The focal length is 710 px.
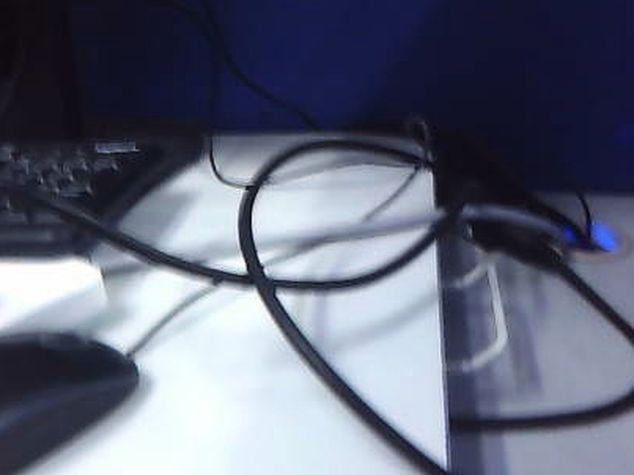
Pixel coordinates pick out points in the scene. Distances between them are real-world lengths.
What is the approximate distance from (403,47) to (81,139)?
0.268 metres

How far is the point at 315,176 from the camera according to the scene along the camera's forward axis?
518 mm

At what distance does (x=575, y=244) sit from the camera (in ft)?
1.729

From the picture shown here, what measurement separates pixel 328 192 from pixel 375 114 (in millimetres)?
138

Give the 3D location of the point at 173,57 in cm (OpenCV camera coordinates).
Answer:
(-12.1, -15.3, 59.6)

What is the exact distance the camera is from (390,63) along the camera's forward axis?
580 millimetres

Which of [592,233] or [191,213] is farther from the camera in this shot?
[592,233]

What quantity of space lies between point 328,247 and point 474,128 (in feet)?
0.788

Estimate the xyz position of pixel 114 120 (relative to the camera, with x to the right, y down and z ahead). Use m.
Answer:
(-0.178, -0.103, 0.616)

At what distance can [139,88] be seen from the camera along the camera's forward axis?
2.007 ft

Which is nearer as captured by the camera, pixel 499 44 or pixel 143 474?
pixel 143 474

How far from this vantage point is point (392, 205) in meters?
0.466

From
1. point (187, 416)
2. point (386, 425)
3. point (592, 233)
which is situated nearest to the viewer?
point (386, 425)

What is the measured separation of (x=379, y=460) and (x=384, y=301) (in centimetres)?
10.7

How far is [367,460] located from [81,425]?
10.9 cm

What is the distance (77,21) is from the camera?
0.589 m

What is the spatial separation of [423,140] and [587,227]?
0.138 m

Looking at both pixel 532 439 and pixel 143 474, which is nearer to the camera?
pixel 143 474

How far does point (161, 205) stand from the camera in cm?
47.8

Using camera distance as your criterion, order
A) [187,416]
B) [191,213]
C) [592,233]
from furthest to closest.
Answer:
1. [592,233]
2. [191,213]
3. [187,416]

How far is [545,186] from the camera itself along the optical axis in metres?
0.610

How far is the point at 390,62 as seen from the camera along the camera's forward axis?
579 mm

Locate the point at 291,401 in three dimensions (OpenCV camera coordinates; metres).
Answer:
(-0.010, 0.066, 0.288)
